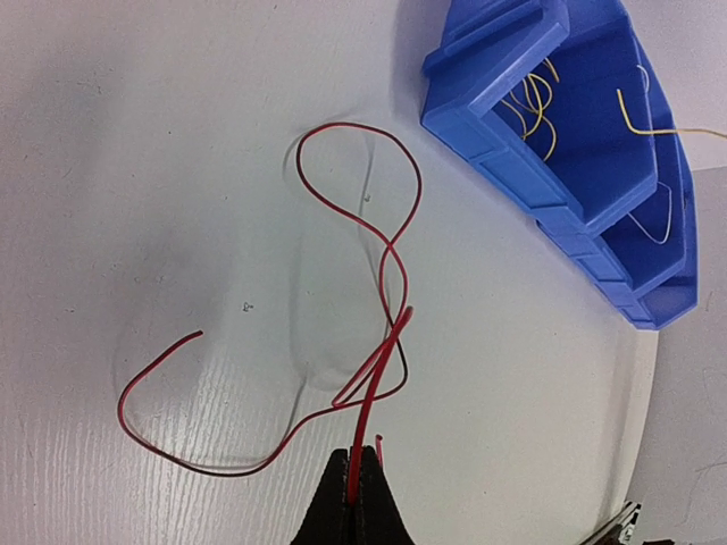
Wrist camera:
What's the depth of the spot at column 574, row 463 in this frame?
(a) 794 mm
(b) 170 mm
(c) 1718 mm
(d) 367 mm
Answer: (d)
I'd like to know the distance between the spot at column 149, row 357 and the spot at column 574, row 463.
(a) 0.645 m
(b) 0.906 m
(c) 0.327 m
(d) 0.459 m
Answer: (d)
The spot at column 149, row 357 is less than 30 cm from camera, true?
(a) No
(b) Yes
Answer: (b)
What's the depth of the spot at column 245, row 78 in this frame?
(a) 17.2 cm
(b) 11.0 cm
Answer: (a)
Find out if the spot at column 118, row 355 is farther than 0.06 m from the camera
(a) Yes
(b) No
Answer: (a)
